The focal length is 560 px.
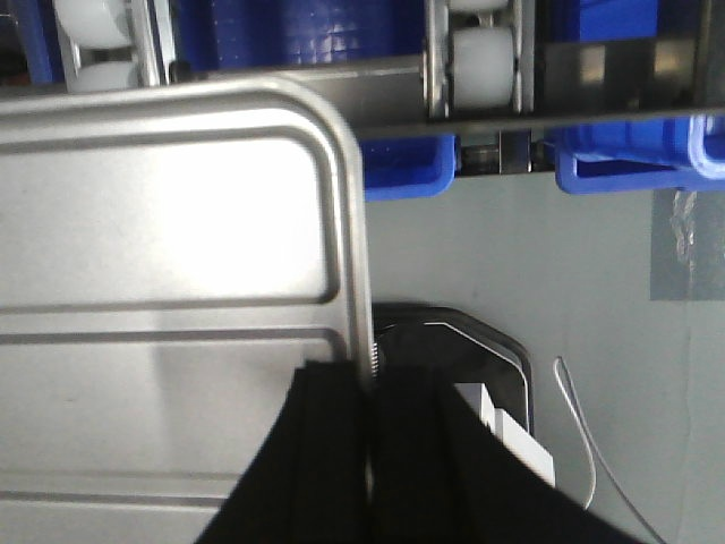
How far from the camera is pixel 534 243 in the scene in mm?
937

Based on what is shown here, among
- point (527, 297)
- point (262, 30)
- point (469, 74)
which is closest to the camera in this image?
point (469, 74)

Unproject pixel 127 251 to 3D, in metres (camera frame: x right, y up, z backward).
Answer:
(-0.060, 0.001, -0.143)

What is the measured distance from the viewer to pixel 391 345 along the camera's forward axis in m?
0.95

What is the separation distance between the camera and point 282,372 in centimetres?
14.2

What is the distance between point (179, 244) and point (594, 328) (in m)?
0.92

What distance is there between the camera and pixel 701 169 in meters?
0.38

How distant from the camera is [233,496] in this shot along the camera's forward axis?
7.8 centimetres

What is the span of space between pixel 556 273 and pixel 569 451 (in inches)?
12.71

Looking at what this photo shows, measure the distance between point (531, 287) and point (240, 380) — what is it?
2.831 feet

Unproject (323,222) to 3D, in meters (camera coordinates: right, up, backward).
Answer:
(-0.009, 0.007, -0.133)

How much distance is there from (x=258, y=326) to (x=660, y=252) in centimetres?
94.8

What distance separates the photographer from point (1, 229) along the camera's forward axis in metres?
0.15

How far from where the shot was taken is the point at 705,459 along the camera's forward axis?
0.98 m

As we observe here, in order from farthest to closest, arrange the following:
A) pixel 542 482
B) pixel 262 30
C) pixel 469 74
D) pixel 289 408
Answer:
pixel 262 30 > pixel 469 74 > pixel 289 408 > pixel 542 482

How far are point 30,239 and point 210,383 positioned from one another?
0.198ft

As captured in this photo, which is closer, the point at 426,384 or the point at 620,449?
the point at 426,384

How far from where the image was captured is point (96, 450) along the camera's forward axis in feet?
0.52

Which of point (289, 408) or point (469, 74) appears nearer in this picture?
point (289, 408)

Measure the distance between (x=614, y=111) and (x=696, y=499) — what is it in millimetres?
1055

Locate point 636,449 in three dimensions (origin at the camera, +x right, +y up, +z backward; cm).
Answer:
(47.9, -34.3, -98.0)

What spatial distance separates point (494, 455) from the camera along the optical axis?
8.4 cm

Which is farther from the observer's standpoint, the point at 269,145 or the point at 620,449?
the point at 620,449
